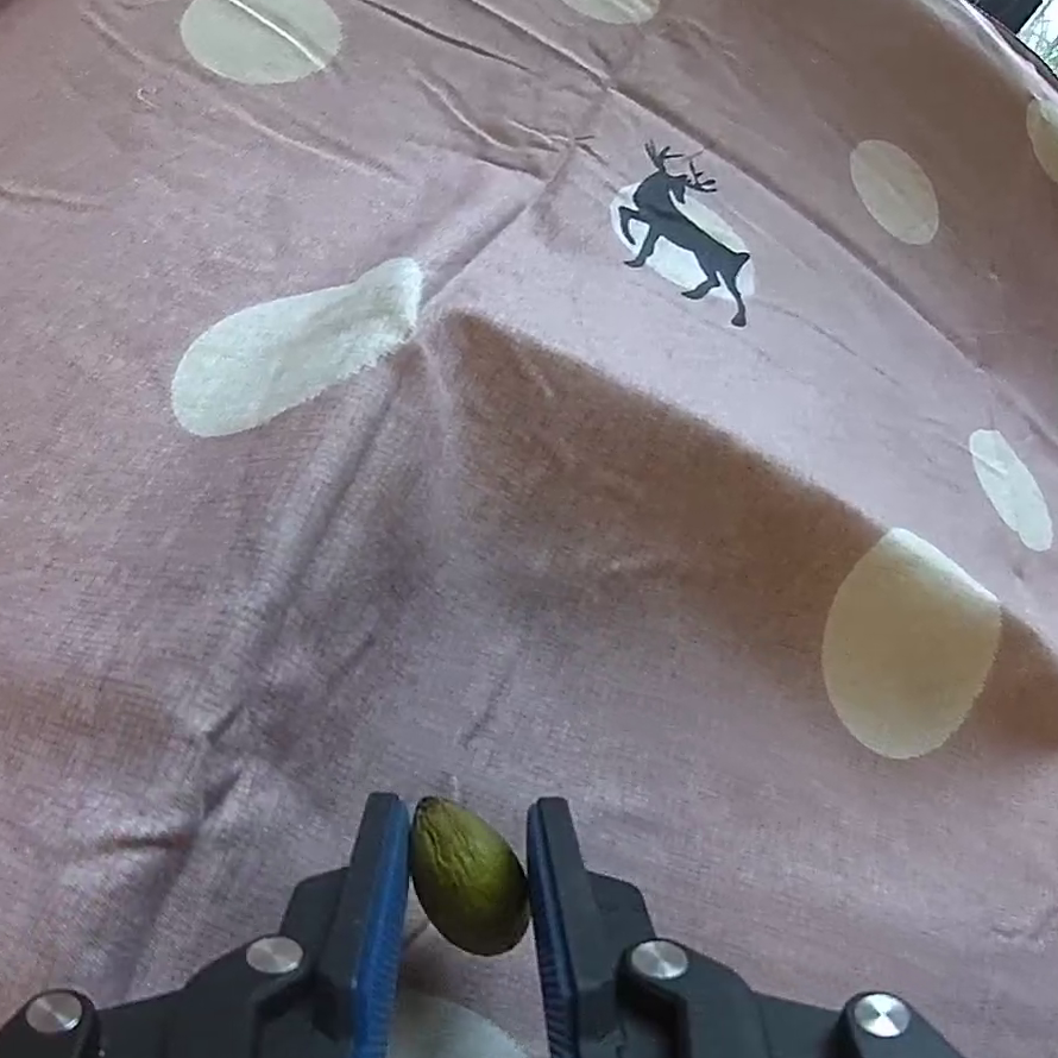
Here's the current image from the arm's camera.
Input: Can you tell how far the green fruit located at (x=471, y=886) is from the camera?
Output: 109 millimeters
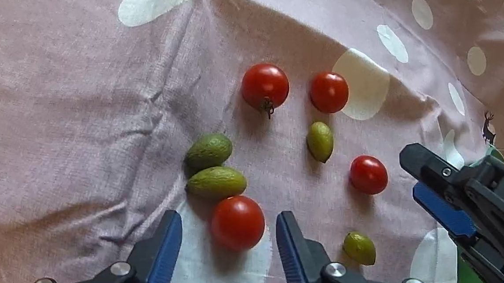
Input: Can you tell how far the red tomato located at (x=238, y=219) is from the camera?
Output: 125 millimeters
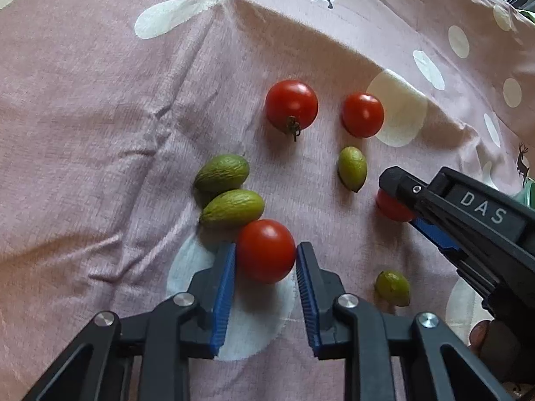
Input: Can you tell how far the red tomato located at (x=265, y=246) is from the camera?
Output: 108 millimeters
